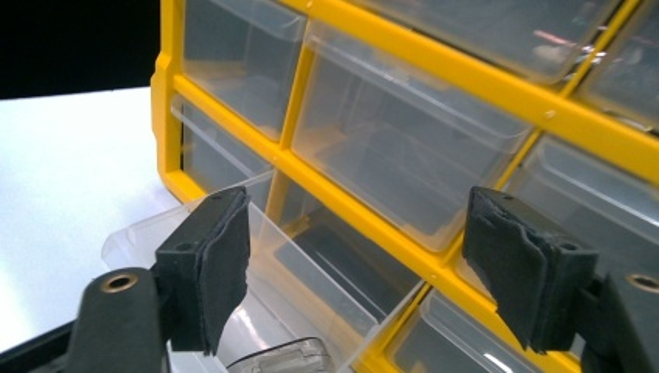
**Question:** Say the depth of the drawer at x=311, y=272. Use millimetres. Reply in plain English.
**Answer:** The drawer at x=311, y=272 lies at roughly 187 mm from the camera.

**Question:** Under 300 mm from the camera, point x=397, y=246? (yes/no)
**Answer:** Yes

**Question:** How much distance separates the camera from point x=328, y=148 (millimetres)? Reply in plain English.
**Answer:** Point x=328, y=148 lies at roughly 202 mm from the camera.

